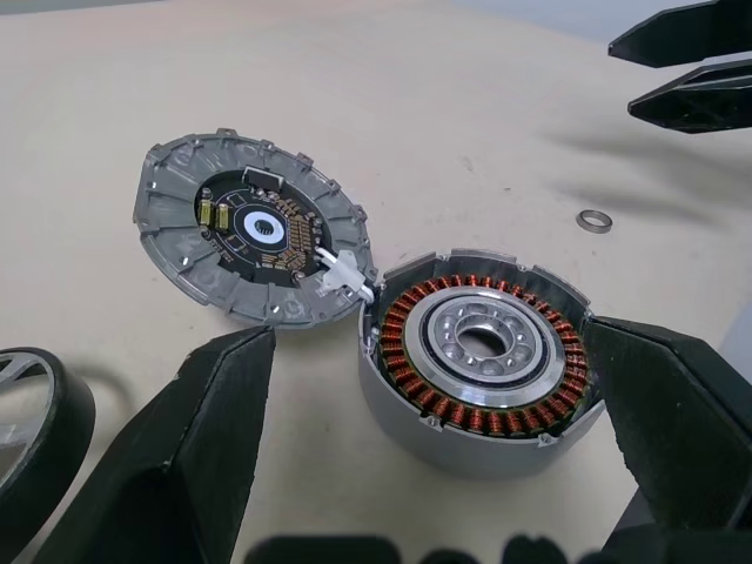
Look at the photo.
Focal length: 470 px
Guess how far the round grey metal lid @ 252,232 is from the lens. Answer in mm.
I'd say 163mm.
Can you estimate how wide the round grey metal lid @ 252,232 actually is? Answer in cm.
About 8.4cm across.
